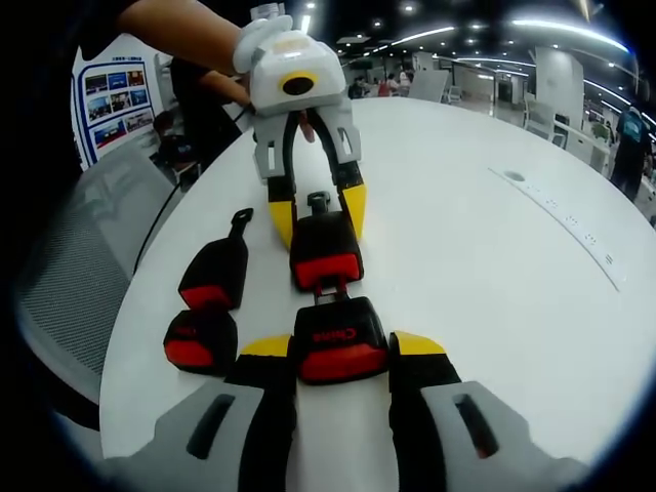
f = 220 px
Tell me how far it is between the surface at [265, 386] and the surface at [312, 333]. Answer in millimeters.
Approximately 52 mm.
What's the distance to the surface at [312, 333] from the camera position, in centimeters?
It's 11.2 cm away.
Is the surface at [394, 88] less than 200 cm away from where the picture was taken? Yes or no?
no
